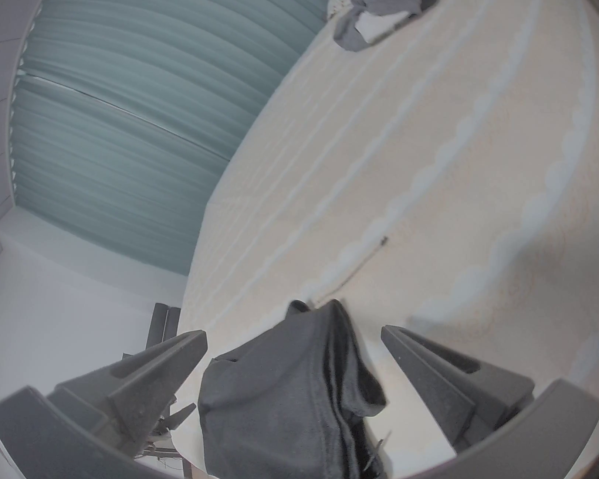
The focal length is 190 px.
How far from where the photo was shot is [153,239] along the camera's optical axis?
5.838ft

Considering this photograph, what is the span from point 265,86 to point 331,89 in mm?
1221

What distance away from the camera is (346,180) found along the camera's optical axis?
20.0 cm

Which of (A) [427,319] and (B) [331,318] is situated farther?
(B) [331,318]

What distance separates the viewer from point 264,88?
3.819ft

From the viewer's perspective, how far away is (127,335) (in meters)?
1.516

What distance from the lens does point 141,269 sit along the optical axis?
1.858 meters

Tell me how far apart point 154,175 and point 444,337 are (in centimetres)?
195.5

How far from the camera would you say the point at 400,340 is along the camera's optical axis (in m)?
0.073

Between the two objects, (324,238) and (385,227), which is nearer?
(385,227)

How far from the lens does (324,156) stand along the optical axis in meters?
0.252

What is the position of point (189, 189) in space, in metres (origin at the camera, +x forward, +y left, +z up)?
(1.545, 0.995, 0.449)

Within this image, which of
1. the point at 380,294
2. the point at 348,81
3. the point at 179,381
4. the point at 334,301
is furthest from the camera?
the point at 348,81

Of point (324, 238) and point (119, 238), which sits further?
point (119, 238)

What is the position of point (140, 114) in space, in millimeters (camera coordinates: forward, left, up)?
(1006, 1196, 953)

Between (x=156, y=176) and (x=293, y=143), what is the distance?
1634 mm

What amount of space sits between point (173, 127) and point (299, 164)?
149.4 cm

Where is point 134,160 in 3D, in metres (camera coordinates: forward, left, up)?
(1.216, 1.388, 0.669)

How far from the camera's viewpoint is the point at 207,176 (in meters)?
1.515

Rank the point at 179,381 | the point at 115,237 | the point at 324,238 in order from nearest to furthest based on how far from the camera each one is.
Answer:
the point at 179,381, the point at 324,238, the point at 115,237

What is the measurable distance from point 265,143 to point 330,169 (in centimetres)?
40.3

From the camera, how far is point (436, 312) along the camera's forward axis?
0.314ft

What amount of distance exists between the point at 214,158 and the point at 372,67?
1.507 meters
